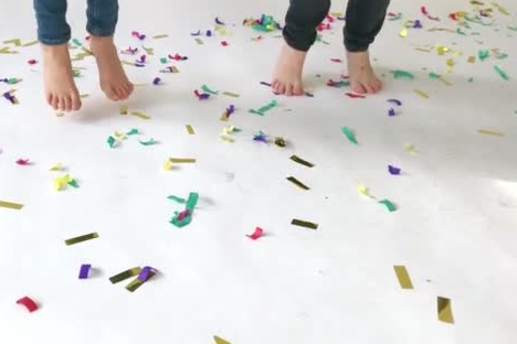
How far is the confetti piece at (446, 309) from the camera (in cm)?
70.8
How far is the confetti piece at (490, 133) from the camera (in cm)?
112.2
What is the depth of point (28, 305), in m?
0.685
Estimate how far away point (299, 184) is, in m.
0.931
